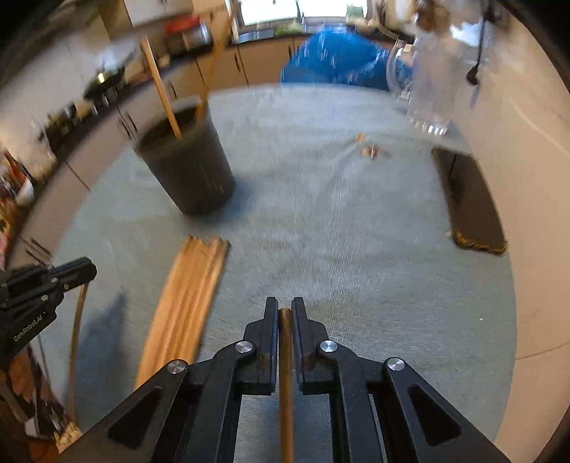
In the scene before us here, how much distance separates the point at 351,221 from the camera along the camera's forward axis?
19.6cm

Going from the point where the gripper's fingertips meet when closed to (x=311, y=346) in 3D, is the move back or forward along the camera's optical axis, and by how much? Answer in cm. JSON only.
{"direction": "back", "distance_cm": 4.8}

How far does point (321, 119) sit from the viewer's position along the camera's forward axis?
0.294 meters

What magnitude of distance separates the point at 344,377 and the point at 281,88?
50.7 cm

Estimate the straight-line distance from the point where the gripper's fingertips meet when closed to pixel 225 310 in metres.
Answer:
0.065

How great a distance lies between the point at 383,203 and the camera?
0.201 m

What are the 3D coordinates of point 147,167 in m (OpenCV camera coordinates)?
(-0.231, -0.135, 0.309)

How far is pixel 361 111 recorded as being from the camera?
11.76 inches

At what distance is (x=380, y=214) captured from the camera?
195mm

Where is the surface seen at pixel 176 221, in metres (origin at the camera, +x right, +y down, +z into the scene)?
(-0.121, -0.028, 0.230)

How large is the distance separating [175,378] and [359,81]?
0.578m

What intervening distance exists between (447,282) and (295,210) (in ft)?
0.528

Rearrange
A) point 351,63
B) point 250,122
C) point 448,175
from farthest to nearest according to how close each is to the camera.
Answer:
point 351,63
point 250,122
point 448,175

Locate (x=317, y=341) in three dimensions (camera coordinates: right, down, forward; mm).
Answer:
(15, 40, 84)

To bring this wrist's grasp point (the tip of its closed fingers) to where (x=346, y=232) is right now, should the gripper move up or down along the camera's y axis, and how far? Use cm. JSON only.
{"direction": "up", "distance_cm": 4.8}

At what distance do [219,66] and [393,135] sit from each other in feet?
4.913

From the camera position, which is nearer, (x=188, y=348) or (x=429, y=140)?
(x=188, y=348)

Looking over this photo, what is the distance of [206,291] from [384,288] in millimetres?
148

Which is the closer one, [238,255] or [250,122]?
[238,255]

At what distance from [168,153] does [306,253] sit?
145mm

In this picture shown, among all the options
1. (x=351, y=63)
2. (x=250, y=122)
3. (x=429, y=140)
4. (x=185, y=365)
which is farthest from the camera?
(x=351, y=63)

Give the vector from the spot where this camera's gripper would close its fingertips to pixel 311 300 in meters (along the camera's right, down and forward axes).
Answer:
(0.023, 0.006, 0.036)

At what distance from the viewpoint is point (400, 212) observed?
0.193m

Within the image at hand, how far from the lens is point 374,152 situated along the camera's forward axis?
0.241m

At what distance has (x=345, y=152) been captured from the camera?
9.69 inches

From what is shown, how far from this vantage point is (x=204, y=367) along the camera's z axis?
0.070m
